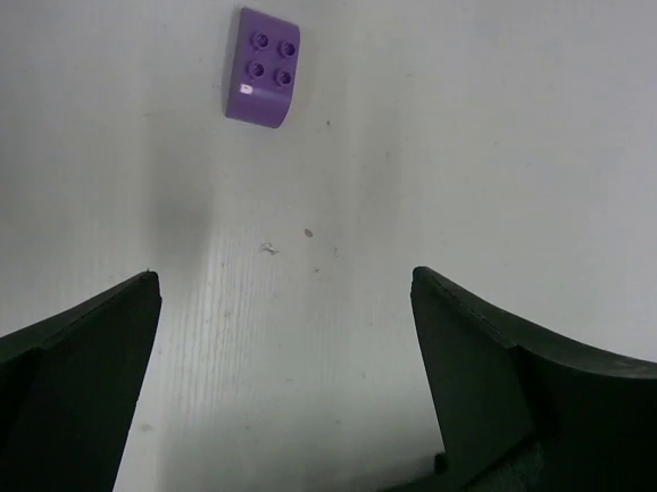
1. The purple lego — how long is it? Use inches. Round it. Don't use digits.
two inches
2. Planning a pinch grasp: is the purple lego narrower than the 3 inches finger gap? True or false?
true
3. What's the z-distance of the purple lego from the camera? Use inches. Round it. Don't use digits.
nine inches
